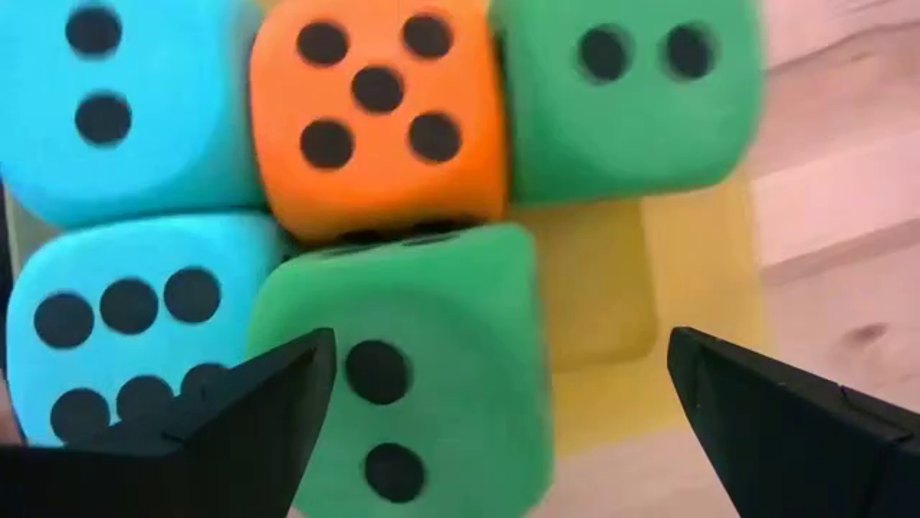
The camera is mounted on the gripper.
wrist-cam vertical offset from the tool axis to the orange-red die near (378,110) ... up 2.0in
fingertip distance (the green die near (634,72)) ... 3.6in
fingertip plane to the orange-red die near (378,110) ... 1.9in
required lateral move for the orange-red die near (378,110) ... left
